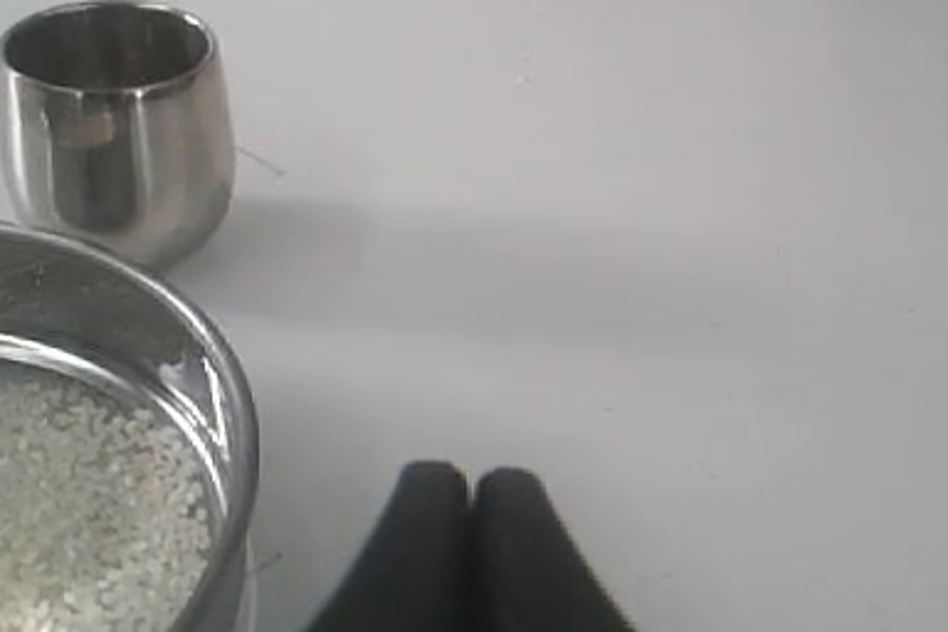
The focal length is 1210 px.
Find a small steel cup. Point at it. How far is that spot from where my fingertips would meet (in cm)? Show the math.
Where the fingertips would meet: at (464, 557), depth ≈ 12.0 cm
Small steel cup: at (114, 92), depth ≈ 37.1 cm
Ahead = object depth − fingertip depth = 37.1 − 12.0 = 25.1 cm
Right of the fingertips ≈ -10.8 cm
Down from the fingertips ≈ -7.5 cm
Distance = √(ahead² + right² + down²) = √(25.1² + (-10.8)² + (-7.5)²) = 28.3 cm
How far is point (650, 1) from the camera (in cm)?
66.7
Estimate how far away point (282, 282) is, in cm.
42.7
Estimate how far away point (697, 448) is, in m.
0.372
